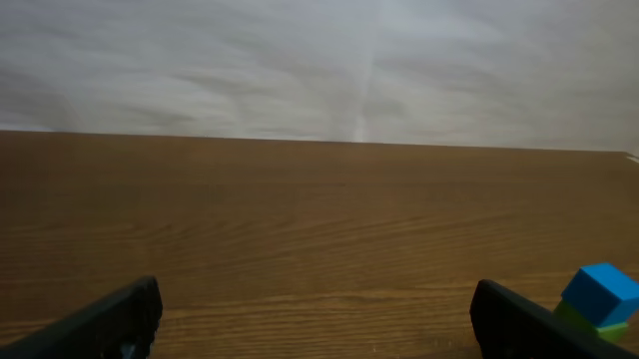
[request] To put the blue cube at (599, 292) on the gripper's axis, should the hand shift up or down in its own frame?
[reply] The gripper should go down.
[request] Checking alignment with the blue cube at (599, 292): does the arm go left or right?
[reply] Right, as far as I can tell.
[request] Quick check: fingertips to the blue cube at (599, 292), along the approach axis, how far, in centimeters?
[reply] I'd say 9 centimetres.
